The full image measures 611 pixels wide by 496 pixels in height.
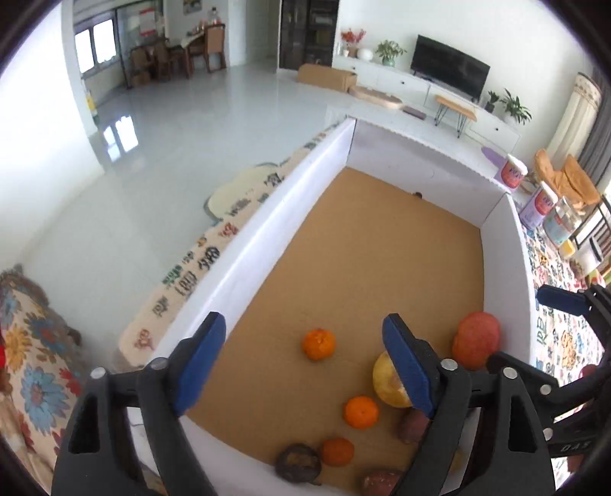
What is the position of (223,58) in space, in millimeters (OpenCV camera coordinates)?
(-1263, -3119, 2671)

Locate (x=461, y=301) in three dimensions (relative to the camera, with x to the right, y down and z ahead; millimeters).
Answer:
(213, 66, 259)

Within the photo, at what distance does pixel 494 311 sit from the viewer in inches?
8.79

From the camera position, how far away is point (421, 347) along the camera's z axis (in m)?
0.076

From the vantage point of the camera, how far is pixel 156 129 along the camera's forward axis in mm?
1554

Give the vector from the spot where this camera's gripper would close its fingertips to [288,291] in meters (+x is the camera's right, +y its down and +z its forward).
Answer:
(-0.015, 0.008, 0.124)

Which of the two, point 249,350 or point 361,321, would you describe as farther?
point 361,321

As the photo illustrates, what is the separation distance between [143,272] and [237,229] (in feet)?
2.718

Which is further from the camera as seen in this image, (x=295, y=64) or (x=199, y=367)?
(x=295, y=64)

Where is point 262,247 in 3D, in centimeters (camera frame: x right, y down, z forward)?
(-3.5, -0.4, 20.5)

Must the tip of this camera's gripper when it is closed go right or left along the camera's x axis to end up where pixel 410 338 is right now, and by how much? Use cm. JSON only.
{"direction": "right", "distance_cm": 4.3}

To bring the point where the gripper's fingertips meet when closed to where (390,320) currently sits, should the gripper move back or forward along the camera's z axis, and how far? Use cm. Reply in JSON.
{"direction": "back", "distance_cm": 3.5}

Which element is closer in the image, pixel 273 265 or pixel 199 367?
pixel 199 367

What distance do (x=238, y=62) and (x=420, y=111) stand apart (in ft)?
9.729

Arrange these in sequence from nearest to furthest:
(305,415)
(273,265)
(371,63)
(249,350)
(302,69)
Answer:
(305,415) < (249,350) < (273,265) < (371,63) < (302,69)

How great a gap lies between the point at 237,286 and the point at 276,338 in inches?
2.96

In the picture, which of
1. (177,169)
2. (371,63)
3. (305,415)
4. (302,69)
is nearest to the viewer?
(305,415)

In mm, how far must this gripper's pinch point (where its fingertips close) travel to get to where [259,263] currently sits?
98

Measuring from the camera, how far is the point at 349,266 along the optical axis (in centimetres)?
27.9

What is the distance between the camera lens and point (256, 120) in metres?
1.606

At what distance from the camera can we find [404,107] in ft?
6.594

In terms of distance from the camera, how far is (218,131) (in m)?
1.492

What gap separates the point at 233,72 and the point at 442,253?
3666 mm

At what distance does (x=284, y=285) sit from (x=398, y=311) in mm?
134

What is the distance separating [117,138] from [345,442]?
2569 mm

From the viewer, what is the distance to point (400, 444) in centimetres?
16.2

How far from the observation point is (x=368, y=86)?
2.136 meters
